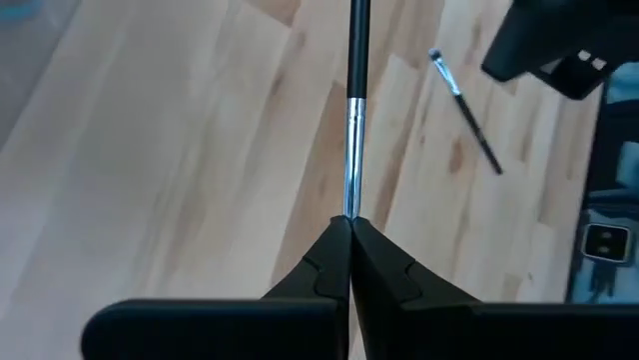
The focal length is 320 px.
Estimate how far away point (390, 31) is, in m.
0.278
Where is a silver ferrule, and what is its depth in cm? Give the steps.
Location: (355, 113)
Endpoints: (350, 217), (357, 98)
Apparent size = √((357 - 350)² + (217 - 98)²) = 119 px
True size ≈ 3.8 cm
Distance = focal length × true size / apparent size = 320 × 3.8 / 119 = 10.2 cm
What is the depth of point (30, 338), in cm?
16.6
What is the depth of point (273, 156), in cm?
22.8
